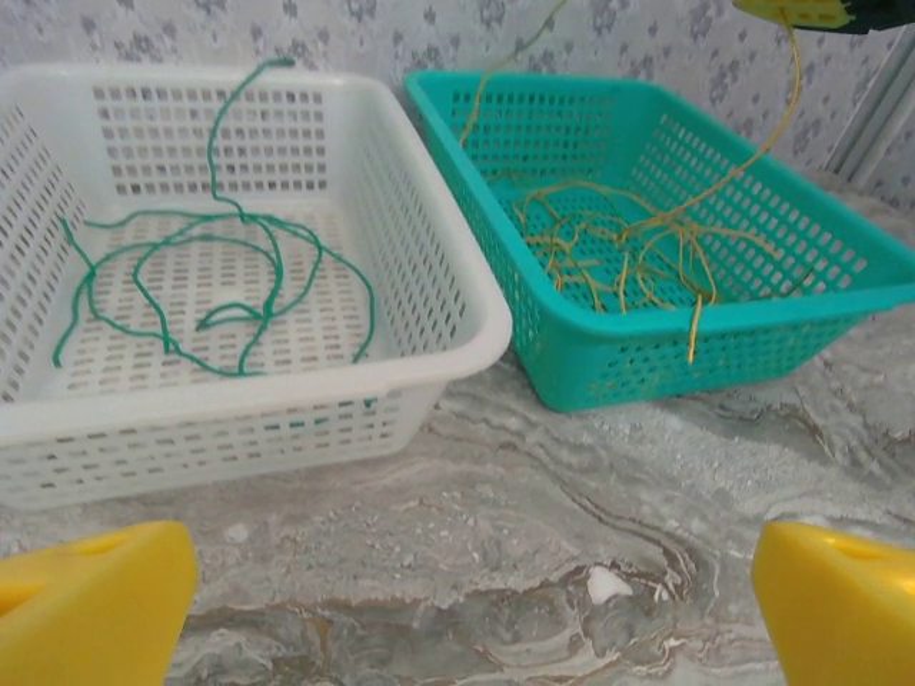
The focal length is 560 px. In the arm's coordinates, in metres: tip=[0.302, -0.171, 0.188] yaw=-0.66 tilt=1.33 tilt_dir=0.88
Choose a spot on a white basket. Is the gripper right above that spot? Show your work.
White basket: at (429, 375)
Going straight down, the gripper lands: below the image
Error right in the image ≈ -0.008 m
Error up in the image ≈ 0.113 m
Image right, in the arm's axes = (cos(yaw), sin(yaw)) = (cos(-0.66), sin(-0.66)) = (0.790, -0.613)
Image up, in the arm's axes = (-sin(yaw), cos(yaw)) = (0.613, 0.790)
Move = error right · image right + error up · image up = -0.008 · (0.790, -0.613) + 0.113 · (0.613, 0.790) = (0.063, 0.094) m
Target = tip + move = (0.302, -0.171) + (0.063, 0.094) = (0.365, -0.077) m
Length of the move = √(0.063² + 0.094²) = 0.113 m
Lined up (within 0.02 m)? 0.113 ≥ 0.02, so no
